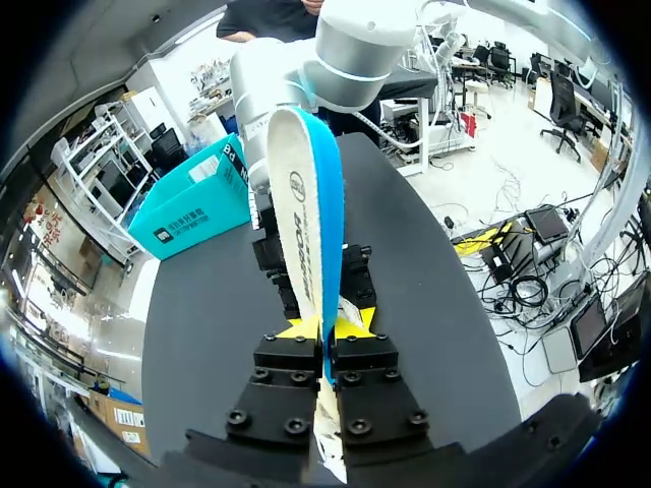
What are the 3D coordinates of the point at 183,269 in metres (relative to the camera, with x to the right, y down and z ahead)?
(-0.355, 0.077, 0.441)

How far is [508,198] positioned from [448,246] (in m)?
1.463

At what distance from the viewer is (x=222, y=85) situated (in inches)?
123.92

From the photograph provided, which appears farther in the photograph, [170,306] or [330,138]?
[170,306]

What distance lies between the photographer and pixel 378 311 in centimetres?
27.1

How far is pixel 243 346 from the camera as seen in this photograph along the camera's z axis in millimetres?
289

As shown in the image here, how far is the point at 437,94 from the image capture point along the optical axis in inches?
51.27

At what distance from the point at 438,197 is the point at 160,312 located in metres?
1.578

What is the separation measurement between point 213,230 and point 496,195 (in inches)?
67.39

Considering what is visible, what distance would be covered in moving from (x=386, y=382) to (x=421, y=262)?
259 millimetres

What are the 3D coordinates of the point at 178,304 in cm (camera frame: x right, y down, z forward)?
(-33.3, 14.7, 38.0)

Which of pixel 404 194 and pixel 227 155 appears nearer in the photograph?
pixel 404 194

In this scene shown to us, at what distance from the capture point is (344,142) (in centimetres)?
56.3

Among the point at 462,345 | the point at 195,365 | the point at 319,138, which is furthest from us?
the point at 195,365

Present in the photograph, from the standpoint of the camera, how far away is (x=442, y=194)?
1332 millimetres

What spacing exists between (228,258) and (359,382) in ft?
1.350

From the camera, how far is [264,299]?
33.2 cm

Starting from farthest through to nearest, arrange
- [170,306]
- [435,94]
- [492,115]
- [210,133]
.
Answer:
[210,133] → [492,115] → [435,94] → [170,306]

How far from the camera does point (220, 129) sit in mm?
2902

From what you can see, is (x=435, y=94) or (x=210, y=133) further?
(x=210, y=133)

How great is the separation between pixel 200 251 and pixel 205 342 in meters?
0.234

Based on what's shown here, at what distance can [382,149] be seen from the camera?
167.0cm

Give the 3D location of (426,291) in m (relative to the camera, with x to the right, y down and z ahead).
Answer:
(0.136, 0.072, 0.267)
